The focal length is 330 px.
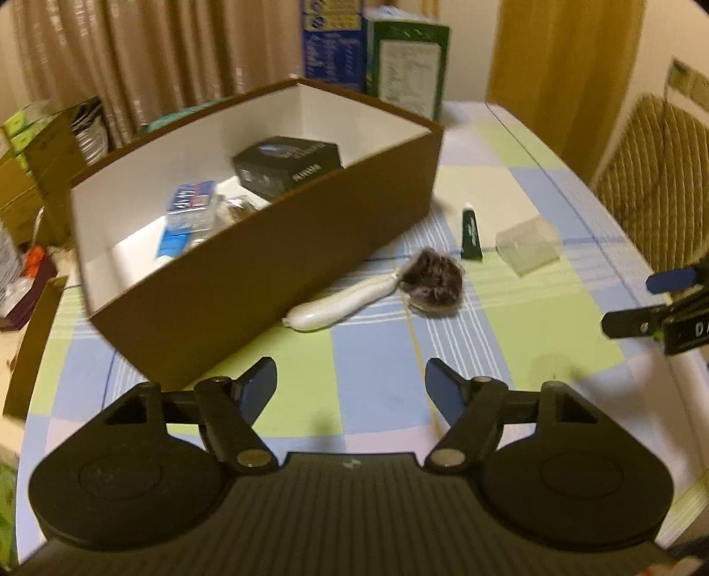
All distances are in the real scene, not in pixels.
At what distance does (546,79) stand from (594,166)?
0.411m

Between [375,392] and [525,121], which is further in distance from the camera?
[525,121]

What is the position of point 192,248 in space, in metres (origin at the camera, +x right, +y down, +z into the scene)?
(-0.093, -0.020, 0.178)

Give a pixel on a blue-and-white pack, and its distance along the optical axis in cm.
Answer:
(188, 212), 32.3 cm

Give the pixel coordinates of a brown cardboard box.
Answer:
(275, 262)

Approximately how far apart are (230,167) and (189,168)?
0.199ft

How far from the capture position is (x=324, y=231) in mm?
257

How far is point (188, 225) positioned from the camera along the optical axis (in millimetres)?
332

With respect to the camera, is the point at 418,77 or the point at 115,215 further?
the point at 418,77

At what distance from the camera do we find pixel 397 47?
1.311 ft

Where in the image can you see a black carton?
[288, 166]

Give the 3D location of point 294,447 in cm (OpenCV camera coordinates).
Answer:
(-4.2, 11.9, 21.6)

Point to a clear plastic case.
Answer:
(527, 246)

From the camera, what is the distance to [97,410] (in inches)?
8.55

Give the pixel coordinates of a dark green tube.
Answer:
(470,234)

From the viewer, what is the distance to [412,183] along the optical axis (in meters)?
0.310

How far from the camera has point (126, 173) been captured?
1.012 feet

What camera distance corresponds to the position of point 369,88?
45.5cm

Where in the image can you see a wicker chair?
(655, 177)

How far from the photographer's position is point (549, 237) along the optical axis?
36.3 cm

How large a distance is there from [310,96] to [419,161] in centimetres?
21.9

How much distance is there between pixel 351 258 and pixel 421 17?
465mm

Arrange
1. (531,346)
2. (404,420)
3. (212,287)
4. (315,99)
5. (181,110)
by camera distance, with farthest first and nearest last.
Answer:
1. (181,110)
2. (315,99)
3. (531,346)
4. (404,420)
5. (212,287)
